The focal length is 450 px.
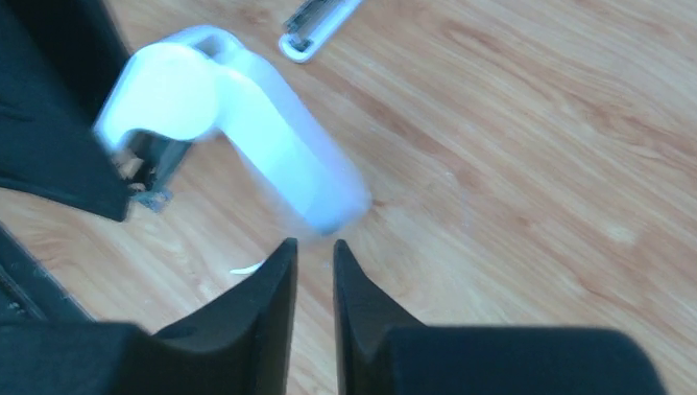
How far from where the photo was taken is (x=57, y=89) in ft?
0.368

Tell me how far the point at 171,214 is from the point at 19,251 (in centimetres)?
13.4

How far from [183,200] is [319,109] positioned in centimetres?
13.2

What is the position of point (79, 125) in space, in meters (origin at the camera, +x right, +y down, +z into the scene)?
(-0.071, -0.019, 0.115)

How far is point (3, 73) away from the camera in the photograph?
0.106 meters

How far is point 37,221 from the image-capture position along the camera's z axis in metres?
0.360

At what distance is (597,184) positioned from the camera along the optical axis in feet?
1.088

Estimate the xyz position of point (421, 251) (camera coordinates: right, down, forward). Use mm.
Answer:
(53, 39, 330)

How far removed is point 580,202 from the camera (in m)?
0.330

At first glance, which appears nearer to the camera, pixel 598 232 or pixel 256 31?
pixel 598 232

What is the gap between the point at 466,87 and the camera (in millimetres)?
357

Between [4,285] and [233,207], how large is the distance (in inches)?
7.76

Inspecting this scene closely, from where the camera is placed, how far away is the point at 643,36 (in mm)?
356

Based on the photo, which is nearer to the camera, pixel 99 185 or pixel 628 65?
pixel 99 185

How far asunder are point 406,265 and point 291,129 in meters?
0.227

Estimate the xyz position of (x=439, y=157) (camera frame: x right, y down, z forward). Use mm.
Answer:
(70, -31, 346)

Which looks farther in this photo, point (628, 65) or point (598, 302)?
point (628, 65)

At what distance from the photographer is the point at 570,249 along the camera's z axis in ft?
1.058

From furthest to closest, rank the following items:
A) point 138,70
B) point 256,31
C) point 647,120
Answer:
point 256,31 > point 647,120 > point 138,70

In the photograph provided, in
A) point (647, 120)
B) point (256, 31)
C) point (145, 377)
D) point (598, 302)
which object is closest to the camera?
point (145, 377)

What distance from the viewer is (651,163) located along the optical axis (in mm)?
332

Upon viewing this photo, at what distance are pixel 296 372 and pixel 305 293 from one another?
5.5 cm

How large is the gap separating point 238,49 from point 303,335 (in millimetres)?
242
